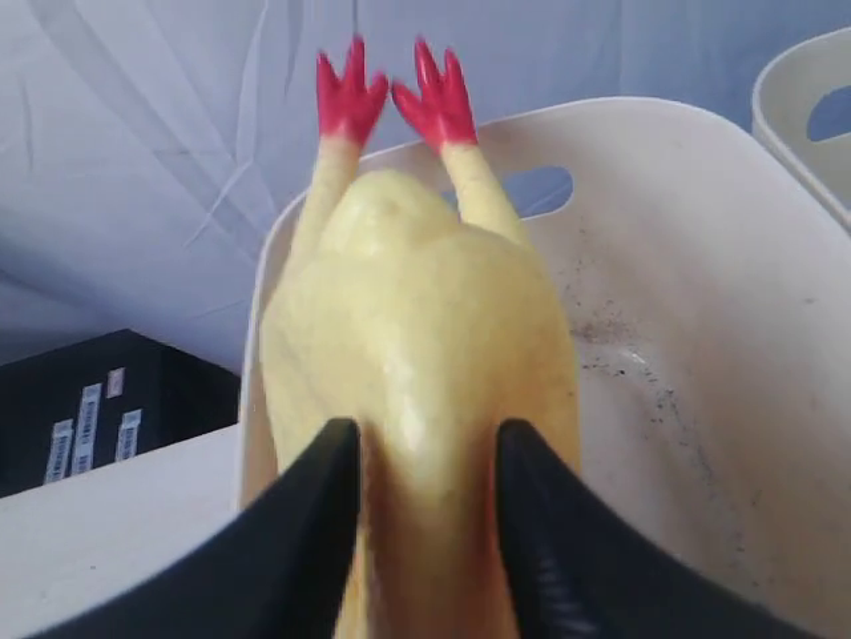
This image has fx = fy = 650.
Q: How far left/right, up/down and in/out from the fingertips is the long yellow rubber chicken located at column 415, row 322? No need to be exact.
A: Left by 0.00 m, up by 0.03 m, forward by 0.00 m
